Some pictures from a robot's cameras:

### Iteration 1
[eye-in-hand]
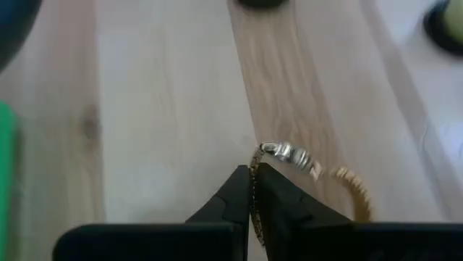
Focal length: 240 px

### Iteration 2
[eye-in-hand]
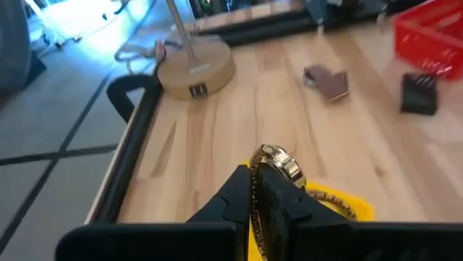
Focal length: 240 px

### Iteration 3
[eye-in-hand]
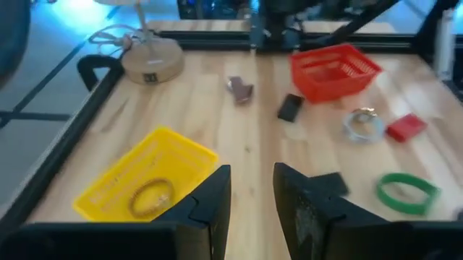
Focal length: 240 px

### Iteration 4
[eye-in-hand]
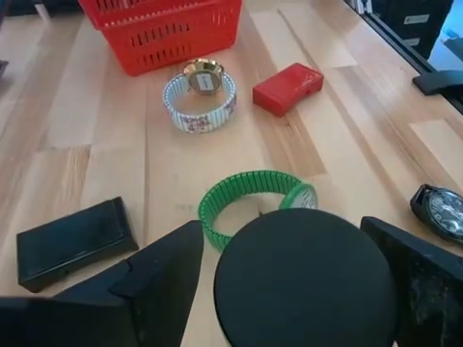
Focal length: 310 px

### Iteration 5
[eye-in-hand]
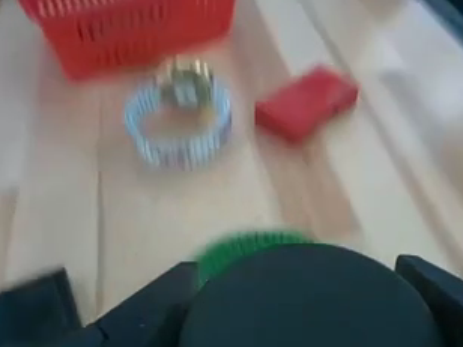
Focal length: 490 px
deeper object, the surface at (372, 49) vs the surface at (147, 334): The surface at (372, 49)
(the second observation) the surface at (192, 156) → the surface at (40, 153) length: 212.1 cm
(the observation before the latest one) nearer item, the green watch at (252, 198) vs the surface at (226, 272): The surface at (226, 272)
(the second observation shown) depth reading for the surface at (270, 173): 9.3 cm
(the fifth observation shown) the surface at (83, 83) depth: 35.2 cm
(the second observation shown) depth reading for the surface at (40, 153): 183.7 cm
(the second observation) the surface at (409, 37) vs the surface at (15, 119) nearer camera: The surface at (409, 37)
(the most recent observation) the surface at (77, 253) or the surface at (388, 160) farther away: The surface at (388, 160)
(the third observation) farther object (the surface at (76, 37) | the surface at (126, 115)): The surface at (76, 37)
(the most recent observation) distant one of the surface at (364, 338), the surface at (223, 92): The surface at (223, 92)
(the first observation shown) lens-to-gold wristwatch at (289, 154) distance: 12.9 cm
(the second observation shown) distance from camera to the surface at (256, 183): 9.1 cm
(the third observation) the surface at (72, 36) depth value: 252.3 cm
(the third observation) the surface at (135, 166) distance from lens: 33.7 cm
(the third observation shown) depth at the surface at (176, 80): 53.1 cm
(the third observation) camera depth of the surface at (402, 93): 48.6 cm
